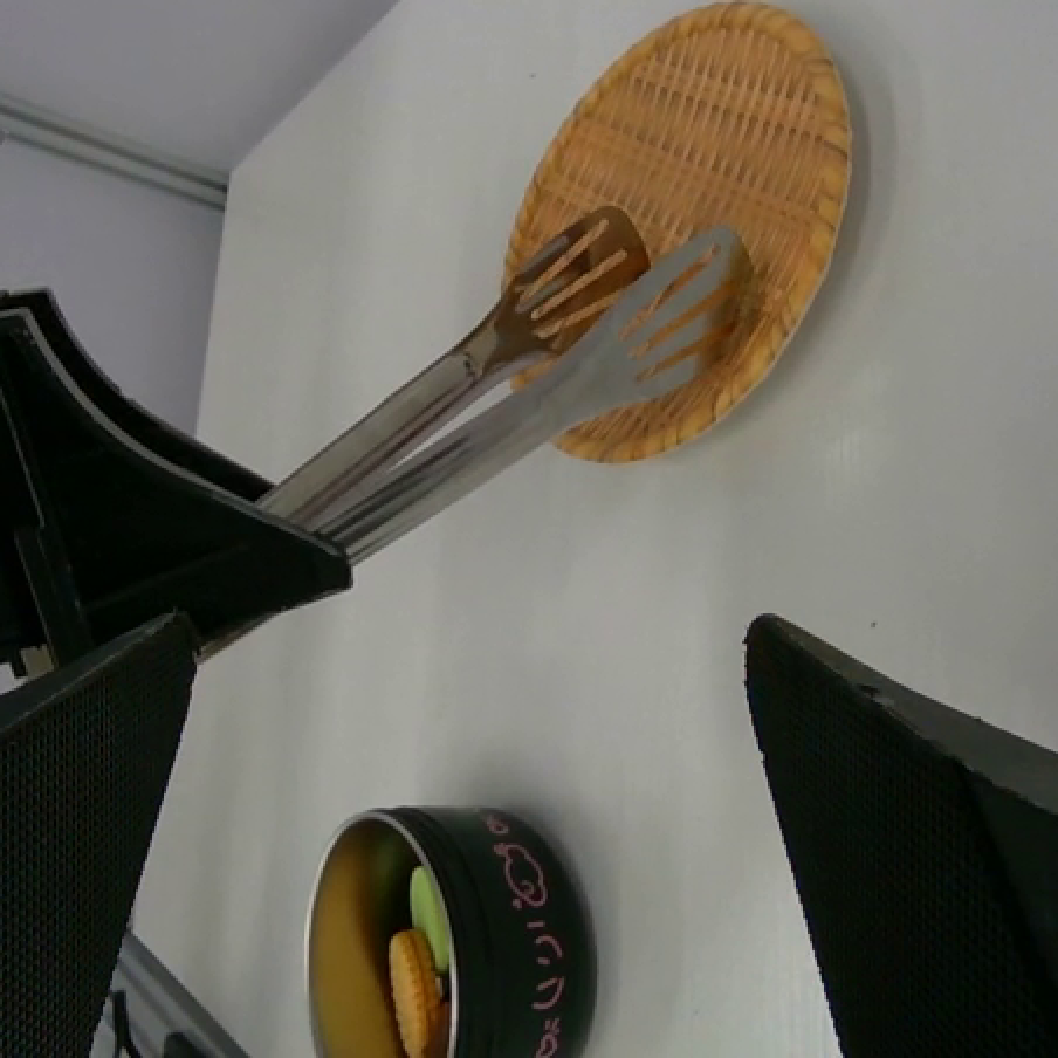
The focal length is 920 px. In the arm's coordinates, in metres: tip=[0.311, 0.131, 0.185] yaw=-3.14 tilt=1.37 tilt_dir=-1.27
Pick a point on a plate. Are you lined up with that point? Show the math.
Plate: at (768, 146)
Spot straight below the gripper: (988, 707)
Error right in the picture ≈ -0.030 m
Error up in the picture ≈ 0.194 m
Picture right, in the arm's axes = (cos(yaw), sin(yaw)) = (cos(-3.14), sin(-3.14)) = (-1.000, -0.002)
Picture up, in the arm's axes = (-sin(yaw), cos(yaw)) = (0.002, -1.000)
Move = error right × picture right + error up × picture up = -0.030 × (-1.000, -0.002) + 0.194 × (0.002, -1.000) = (0.030, -0.194) m
New position = tip + move = (0.311, 0.131) + (0.030, -0.194) = (0.341, -0.063) m
Distance to move = √(0.030² + (-0.194)²) = 0.196 m
Lined up (within 0.02 m)? 0.196 ≥ 0.02, so no
